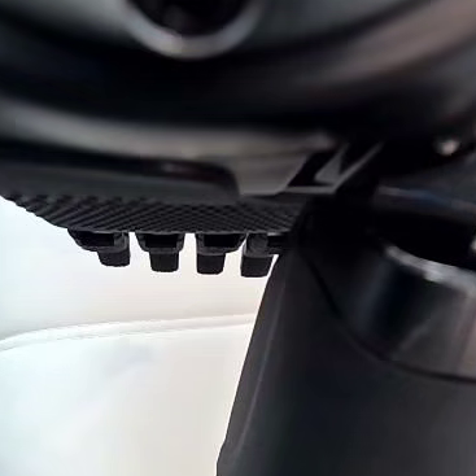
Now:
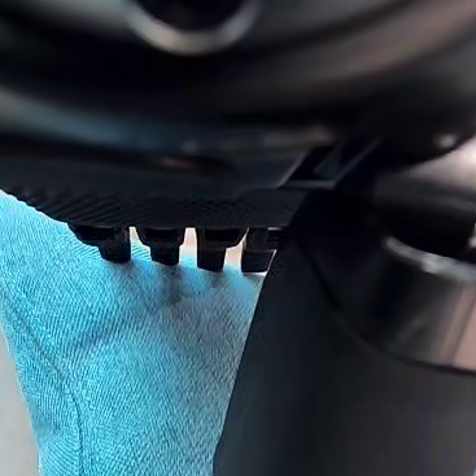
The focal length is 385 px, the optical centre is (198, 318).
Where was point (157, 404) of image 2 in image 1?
hidden
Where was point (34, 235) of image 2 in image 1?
hidden
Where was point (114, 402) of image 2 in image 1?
hidden
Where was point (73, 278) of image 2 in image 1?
hidden
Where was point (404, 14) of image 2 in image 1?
on the gripper
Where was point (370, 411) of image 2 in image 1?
on the gripper
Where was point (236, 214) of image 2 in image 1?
on the gripper
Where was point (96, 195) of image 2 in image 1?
on the gripper
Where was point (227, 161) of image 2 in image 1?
on the gripper
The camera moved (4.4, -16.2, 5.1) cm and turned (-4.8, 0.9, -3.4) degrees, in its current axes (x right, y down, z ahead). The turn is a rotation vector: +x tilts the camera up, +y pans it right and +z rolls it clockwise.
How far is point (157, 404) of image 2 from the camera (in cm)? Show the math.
Match in image 1: hidden, so can't triangulate
Depth: about 13.7 cm
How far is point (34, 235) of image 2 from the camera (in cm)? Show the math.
Match in image 1: hidden, so can't triangulate
Depth: about 15.9 cm
